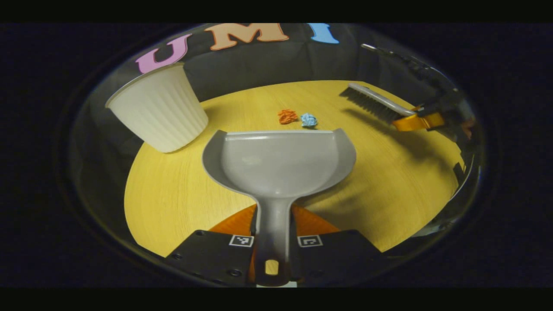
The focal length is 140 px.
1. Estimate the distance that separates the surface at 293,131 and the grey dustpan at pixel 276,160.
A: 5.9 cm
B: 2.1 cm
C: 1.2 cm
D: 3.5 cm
A
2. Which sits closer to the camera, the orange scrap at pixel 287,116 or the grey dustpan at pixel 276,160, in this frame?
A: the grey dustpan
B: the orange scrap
A
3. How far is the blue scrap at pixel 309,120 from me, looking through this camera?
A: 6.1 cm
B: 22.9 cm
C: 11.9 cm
B
